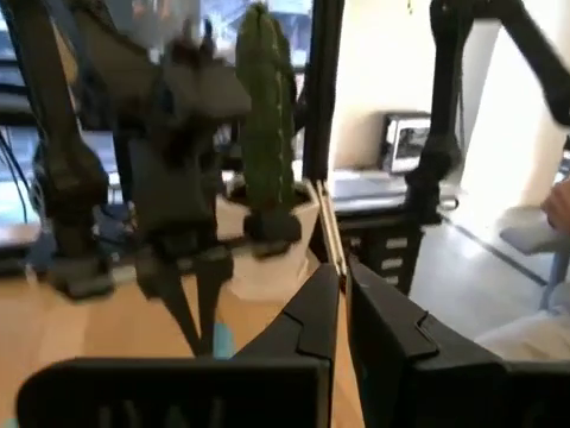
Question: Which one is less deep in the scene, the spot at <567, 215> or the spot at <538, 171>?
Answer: the spot at <567, 215>

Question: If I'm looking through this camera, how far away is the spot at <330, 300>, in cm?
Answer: 8 cm

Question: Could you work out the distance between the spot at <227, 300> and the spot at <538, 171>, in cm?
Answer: 304 cm

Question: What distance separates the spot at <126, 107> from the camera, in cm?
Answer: 33 cm

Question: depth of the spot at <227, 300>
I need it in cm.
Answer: 52 cm

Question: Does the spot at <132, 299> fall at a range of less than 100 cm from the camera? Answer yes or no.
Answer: yes

